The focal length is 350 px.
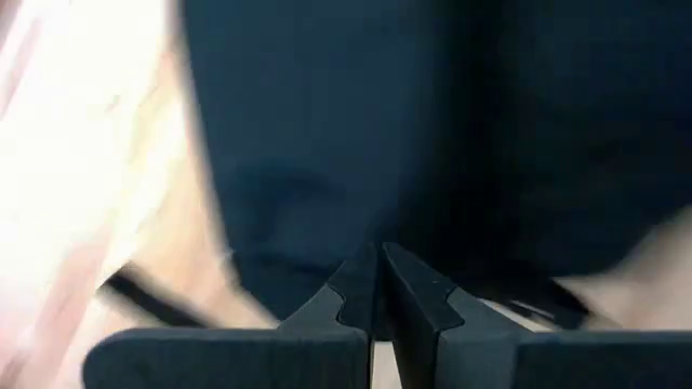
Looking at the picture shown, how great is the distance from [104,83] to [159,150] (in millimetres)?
76

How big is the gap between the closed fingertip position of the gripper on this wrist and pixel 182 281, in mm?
237

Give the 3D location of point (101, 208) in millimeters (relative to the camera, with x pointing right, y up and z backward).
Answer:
(-211, -9, -296)

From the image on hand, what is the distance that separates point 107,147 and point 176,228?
0.304ft

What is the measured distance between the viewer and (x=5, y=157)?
0.30m

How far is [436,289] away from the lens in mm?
73

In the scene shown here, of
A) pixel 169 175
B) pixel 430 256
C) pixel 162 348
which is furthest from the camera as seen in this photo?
pixel 169 175

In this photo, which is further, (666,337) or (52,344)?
(52,344)

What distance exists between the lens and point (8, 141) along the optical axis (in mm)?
297

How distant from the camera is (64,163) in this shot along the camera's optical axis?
11.69 inches

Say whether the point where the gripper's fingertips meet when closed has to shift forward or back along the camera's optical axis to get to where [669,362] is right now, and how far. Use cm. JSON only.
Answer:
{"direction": "back", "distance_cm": 7.4}

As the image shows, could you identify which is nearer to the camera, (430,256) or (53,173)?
(430,256)

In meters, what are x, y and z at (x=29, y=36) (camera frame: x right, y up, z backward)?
(-0.271, 0.137, -0.295)

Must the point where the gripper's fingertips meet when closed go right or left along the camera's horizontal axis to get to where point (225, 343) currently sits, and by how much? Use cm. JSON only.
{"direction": "left", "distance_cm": 2.2}

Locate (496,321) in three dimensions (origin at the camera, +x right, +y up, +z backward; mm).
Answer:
(26, -21, -60)

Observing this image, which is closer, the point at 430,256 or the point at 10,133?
the point at 430,256

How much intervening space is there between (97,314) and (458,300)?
1.099 ft

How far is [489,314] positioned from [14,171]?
1.290 feet

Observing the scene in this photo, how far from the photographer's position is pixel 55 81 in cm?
29.6

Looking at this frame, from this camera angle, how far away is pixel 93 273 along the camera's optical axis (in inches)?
11.60

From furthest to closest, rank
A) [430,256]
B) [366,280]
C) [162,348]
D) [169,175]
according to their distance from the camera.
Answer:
[169,175] → [430,256] → [366,280] → [162,348]

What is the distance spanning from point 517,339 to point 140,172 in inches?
12.74

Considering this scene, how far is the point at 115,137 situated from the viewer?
29.5cm

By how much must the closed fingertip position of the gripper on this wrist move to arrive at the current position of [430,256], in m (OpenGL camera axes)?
(0.032, -0.011, -0.071)

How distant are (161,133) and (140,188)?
0.05 metres

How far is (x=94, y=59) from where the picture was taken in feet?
0.97

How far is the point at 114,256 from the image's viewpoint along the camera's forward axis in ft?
0.97
